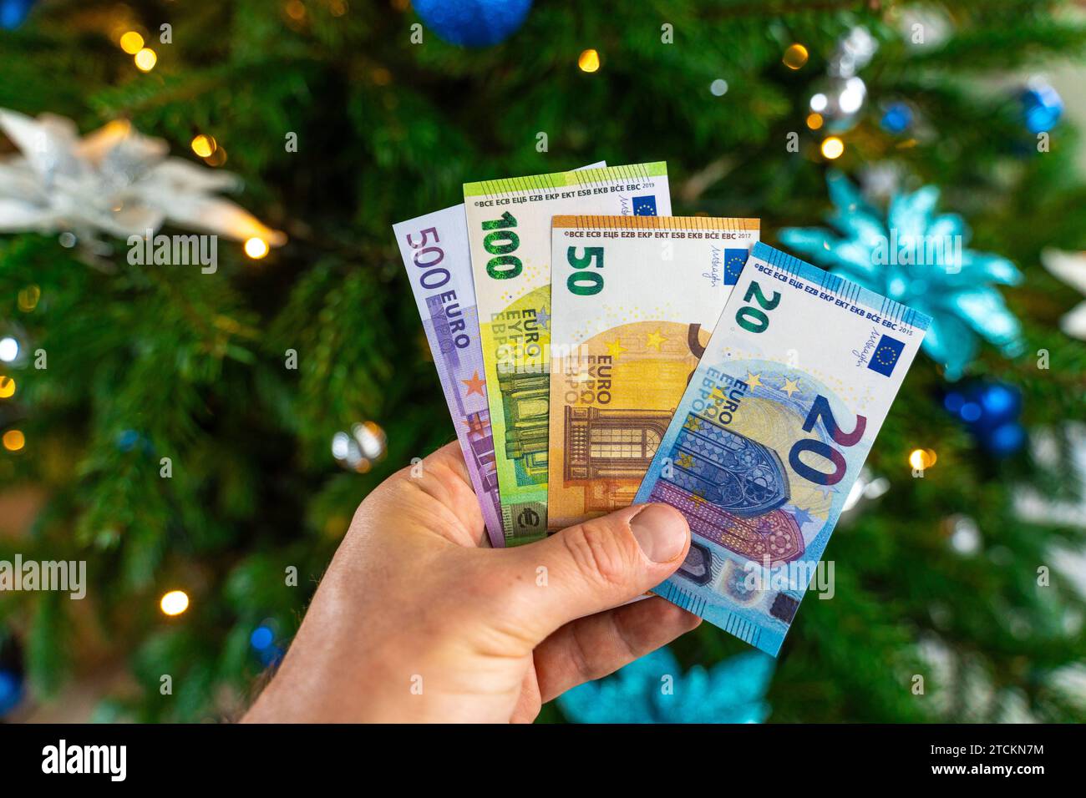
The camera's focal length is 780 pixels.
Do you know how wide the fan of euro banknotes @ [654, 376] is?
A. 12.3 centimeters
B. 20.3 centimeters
B
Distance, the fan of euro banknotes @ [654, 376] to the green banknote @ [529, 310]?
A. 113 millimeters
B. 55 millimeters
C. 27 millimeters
B
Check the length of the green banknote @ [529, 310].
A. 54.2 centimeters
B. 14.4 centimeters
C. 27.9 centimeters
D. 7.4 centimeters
B
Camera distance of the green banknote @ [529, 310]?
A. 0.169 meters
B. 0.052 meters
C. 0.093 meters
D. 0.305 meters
D
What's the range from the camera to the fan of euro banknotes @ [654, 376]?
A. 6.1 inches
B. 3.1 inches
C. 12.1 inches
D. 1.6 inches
C
